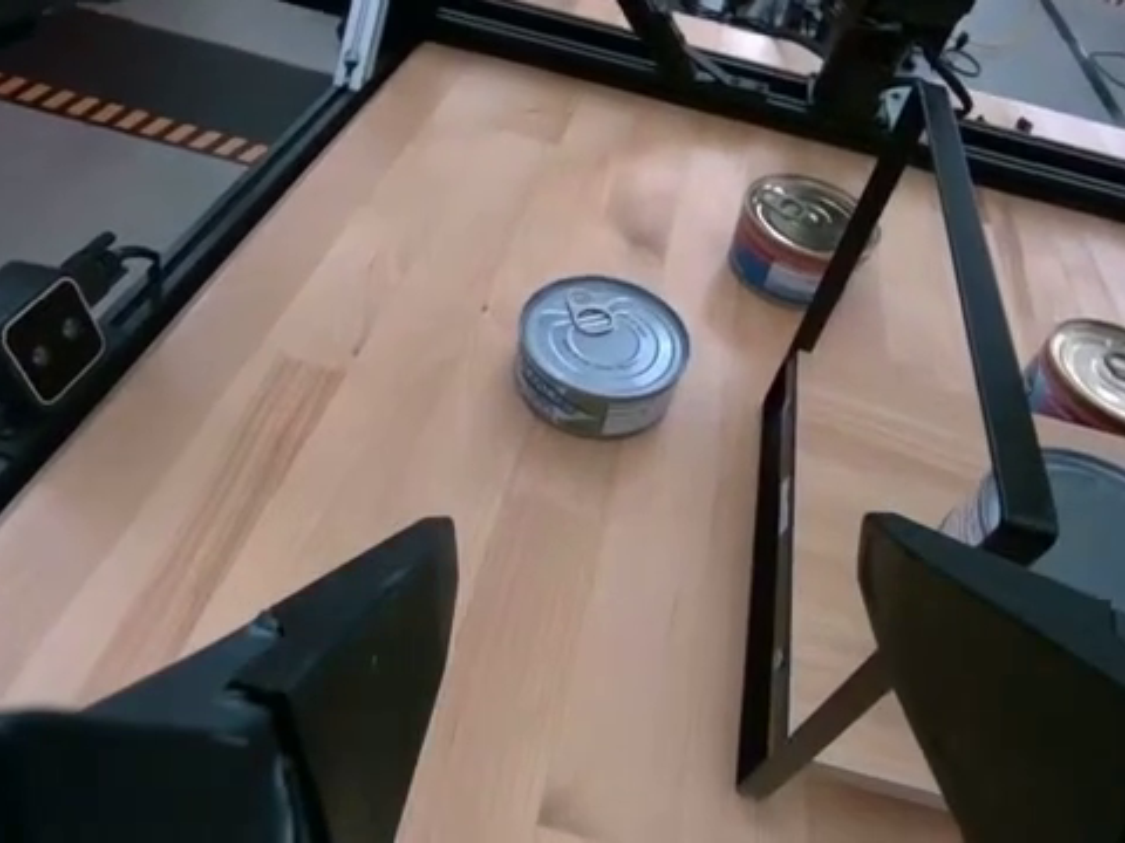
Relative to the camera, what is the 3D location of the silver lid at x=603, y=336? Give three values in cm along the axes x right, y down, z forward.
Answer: (0.7, -4.3, 37.7)
